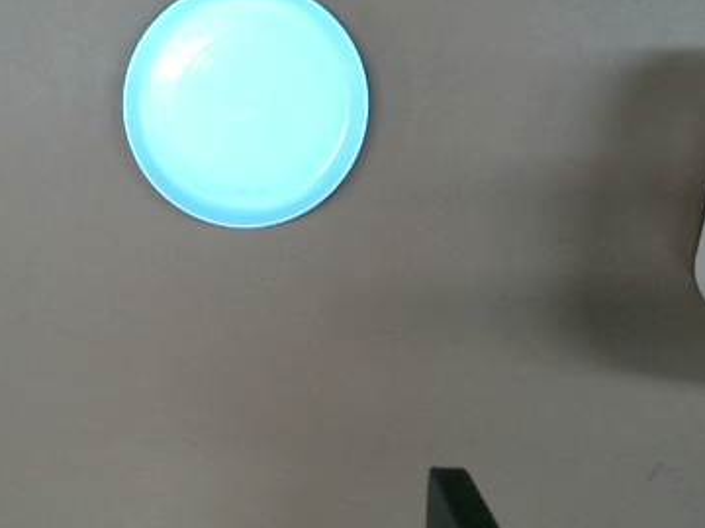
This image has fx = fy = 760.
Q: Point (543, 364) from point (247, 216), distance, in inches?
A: 10.5 in.
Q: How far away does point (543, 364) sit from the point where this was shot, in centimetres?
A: 64.1 cm.
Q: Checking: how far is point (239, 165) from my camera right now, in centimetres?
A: 58.4 cm.
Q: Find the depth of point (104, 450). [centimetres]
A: 63.0 cm.
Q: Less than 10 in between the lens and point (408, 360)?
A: No.
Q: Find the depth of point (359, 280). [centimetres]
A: 61.5 cm.
